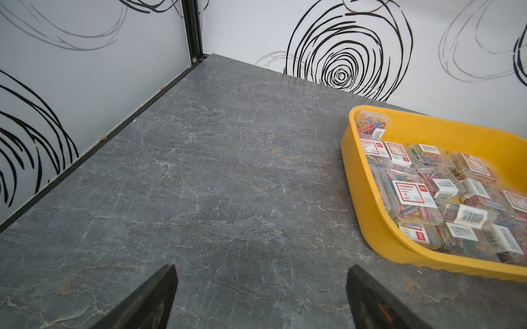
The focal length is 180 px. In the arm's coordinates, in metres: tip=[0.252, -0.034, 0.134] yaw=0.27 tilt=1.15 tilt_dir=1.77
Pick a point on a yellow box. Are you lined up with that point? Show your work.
Yellow box: at (399, 246)
Spot straight below the gripper: (242, 299)
Gap right in the image: about 0.162 m
Gap up in the image: about 0.041 m
Image right, in the arm's axes = (cos(yaw), sin(yaw)) = (cos(0.27), sin(0.27)) = (0.964, 0.267)
Image up, in the arm's axes = (-sin(yaw), cos(yaw)) = (-0.267, 0.964)
Move = gap right * image right + gap up * image up = 0.162 * (0.964, 0.267) + 0.041 * (-0.267, 0.964) = (0.145, 0.083) m
New position = tip + move = (0.252, -0.034) + (0.145, 0.083) = (0.397, 0.049) m
Distance to move = sqrt(0.145^2 + 0.083^2) = 0.167 m
Lined up (within 0.02 m)? 0.167 >= 0.02, so no
